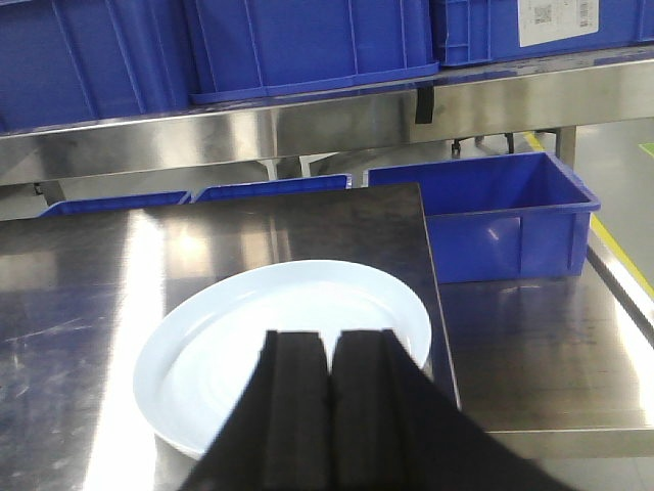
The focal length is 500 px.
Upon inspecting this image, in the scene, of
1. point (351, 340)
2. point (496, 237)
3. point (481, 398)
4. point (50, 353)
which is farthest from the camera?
point (496, 237)

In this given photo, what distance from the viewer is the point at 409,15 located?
0.589 m

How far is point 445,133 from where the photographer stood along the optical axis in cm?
56.0

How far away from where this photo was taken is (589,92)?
52.5 cm

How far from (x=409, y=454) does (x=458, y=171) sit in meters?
1.199

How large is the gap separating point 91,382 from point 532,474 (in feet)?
1.074

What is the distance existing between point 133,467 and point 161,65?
1.371 ft

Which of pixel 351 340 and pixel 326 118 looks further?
pixel 326 118

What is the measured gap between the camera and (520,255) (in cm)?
109.7

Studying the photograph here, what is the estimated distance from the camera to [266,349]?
10.7 cm

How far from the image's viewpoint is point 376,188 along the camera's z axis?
57.9cm

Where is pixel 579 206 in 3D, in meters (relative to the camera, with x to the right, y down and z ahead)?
(0.505, -0.041, 1.031)

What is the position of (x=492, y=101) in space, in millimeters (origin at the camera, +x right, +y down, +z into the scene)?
(173, -131, 541)

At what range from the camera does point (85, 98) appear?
0.540 m

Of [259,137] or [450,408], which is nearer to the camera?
[450,408]

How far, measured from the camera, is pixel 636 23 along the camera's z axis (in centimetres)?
62.1

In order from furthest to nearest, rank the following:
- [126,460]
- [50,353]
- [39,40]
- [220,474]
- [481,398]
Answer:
1. [481,398]
2. [39,40]
3. [50,353]
4. [126,460]
5. [220,474]

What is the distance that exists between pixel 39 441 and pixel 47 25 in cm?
42.3

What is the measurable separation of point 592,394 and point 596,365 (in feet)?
0.244

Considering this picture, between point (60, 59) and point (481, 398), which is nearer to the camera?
point (60, 59)

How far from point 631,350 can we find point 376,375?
3.071 feet

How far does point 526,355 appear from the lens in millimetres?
899

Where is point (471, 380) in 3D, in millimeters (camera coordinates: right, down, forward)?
(243, 258, 864)
